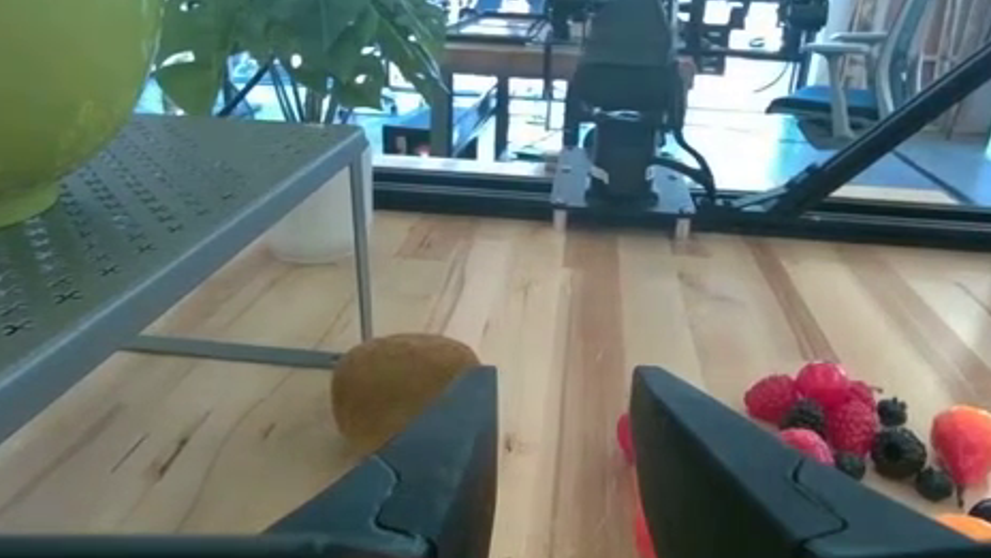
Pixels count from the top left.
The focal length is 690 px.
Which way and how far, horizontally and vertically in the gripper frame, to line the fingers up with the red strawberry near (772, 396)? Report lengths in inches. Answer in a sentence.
It's 4.9 inches right and 5.0 inches down in the gripper's frame.
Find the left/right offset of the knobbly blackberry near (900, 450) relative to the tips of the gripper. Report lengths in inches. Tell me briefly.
From here, 6.7 inches right.
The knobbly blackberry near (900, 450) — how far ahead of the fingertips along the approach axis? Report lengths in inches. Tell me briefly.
About 7.0 inches along the axis.
